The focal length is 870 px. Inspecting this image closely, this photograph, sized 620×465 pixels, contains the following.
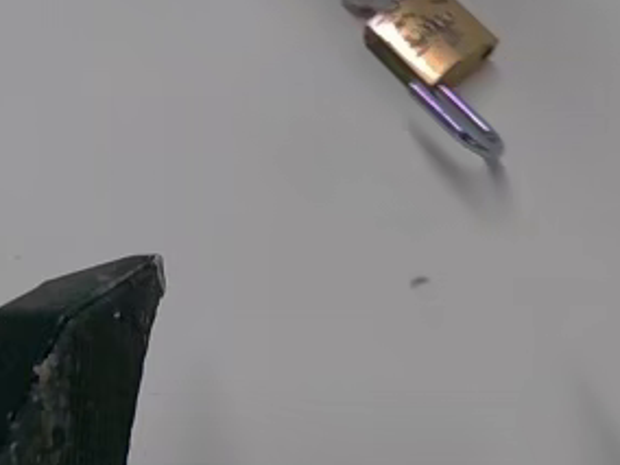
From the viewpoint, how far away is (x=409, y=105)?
8.08 inches

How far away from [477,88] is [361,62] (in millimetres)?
29

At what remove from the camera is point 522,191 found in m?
0.20

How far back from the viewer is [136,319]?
9.4cm

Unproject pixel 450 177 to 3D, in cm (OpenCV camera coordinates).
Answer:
(3.3, -1.3, 19.7)

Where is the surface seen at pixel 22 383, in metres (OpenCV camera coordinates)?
(-0.022, 0.012, 0.068)

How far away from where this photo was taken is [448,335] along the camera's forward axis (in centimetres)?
17.9

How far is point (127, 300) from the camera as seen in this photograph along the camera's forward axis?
9.0 cm

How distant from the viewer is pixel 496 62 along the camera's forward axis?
213 mm

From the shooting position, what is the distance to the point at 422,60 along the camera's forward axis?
0.20m

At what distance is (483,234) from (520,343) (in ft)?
0.09

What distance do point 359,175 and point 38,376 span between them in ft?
0.44

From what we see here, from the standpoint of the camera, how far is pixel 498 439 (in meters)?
0.17

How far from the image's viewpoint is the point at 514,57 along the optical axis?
0.21 meters

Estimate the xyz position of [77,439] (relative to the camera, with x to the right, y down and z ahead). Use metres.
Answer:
(-0.020, 0.018, 0.077)
